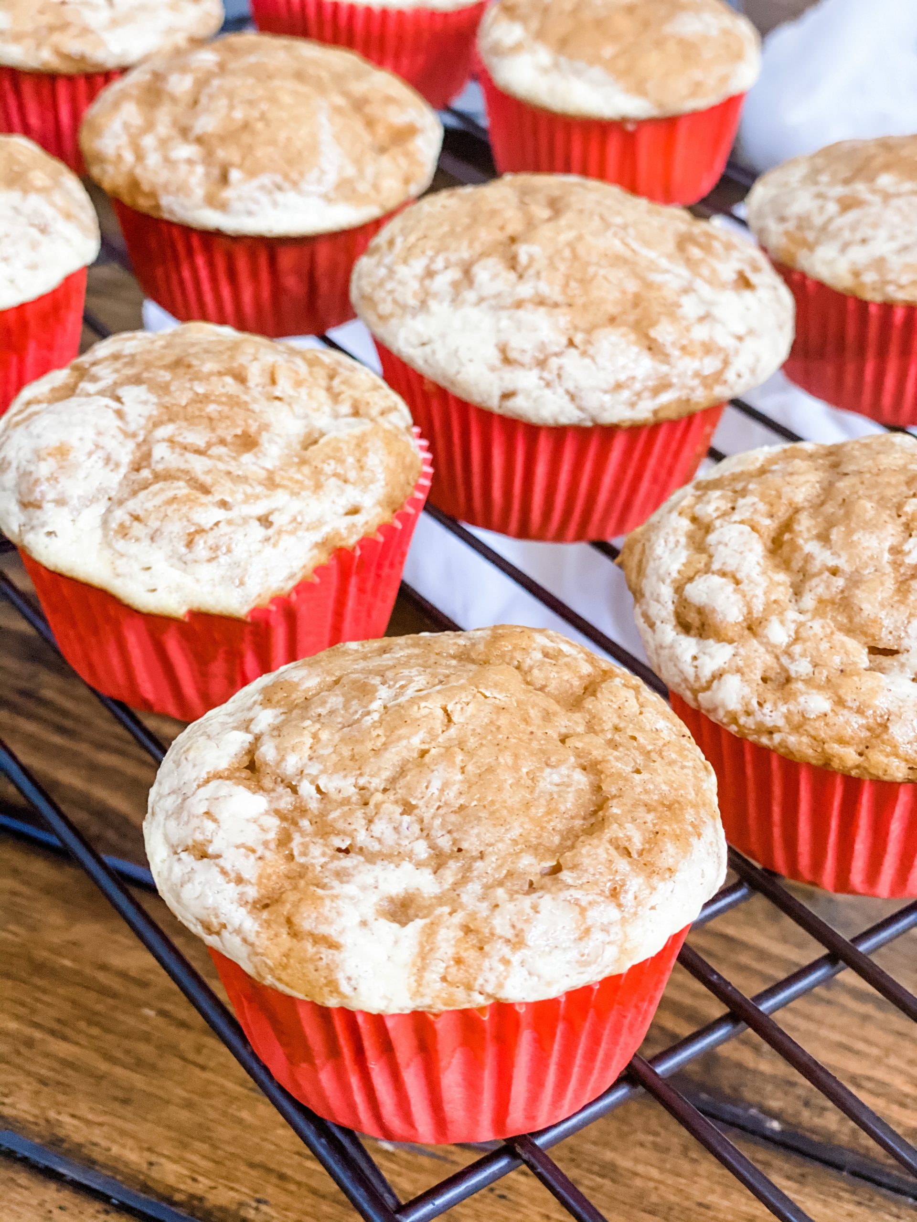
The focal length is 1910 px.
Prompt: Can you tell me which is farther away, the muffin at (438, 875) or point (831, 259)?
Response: point (831, 259)

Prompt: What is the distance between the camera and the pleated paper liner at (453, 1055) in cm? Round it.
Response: ~25 centimetres

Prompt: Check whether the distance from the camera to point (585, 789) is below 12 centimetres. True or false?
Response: false

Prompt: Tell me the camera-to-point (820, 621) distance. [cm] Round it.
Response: ~29 centimetres

